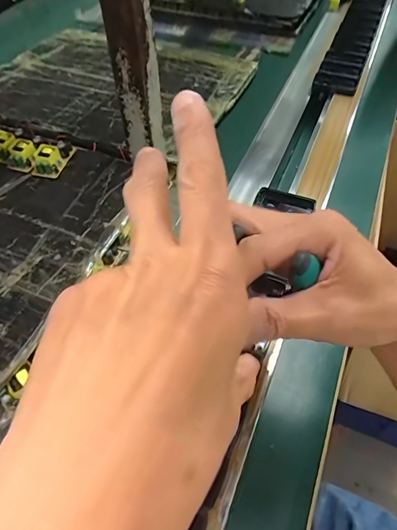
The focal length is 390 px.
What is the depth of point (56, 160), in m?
0.523
